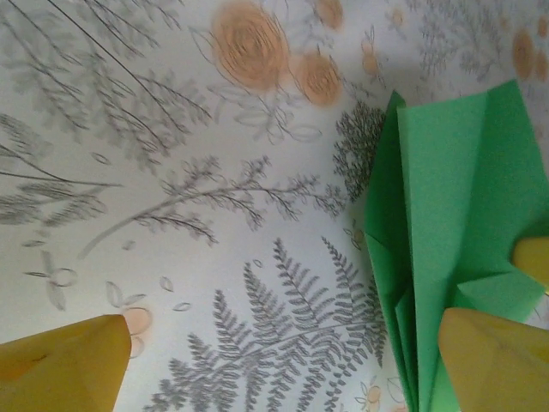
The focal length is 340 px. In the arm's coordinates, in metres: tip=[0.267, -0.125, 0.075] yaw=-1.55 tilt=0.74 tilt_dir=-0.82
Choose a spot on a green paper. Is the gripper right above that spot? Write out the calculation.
Green paper: pixel (464, 176)
Where the gripper would land: (203, 289)
Gap right in the image ≈ 0.117 m
Gap up in the image ≈ 0.050 m
Image right, in the arm's axes = (cos(yaw), sin(yaw)) = (cos(-1.55), sin(-1.55)) = (0.021, -1.000)
Image up, in the arm's axes = (-sin(yaw), cos(yaw)) = (1.000, 0.021)
Move = gap right × image right + gap up × image up = 0.117 × (0.021, -1.000) + 0.050 × (1.000, 0.021) = (0.052, -0.116) m
New position = tip + move = (0.267, -0.125) + (0.052, -0.116) = (0.319, -0.241) m
Distance to move = √(0.052² + (-0.116)²) = 0.127 m
Lined up (within 0.02 m)? 0.127 ≥ 0.02, so no
